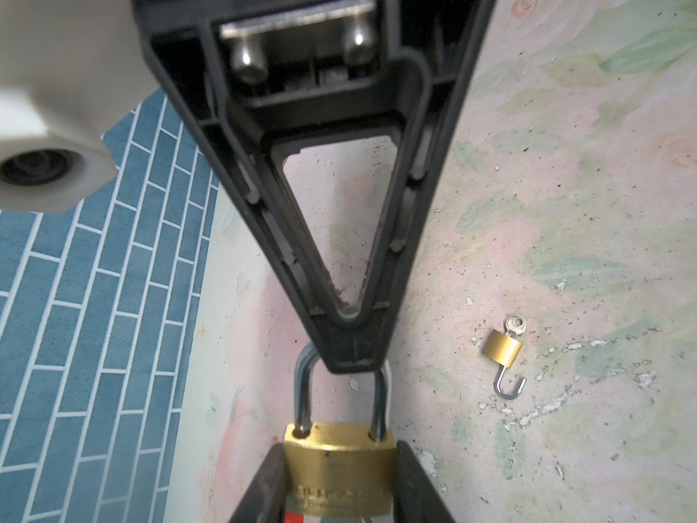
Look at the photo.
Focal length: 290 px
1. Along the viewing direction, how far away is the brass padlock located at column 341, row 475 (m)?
0.081 metres.
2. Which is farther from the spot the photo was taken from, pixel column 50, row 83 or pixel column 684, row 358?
Pixel column 684, row 358.
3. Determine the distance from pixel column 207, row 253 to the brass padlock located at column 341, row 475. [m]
0.615 metres.
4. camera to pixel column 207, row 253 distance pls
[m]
0.614 metres.
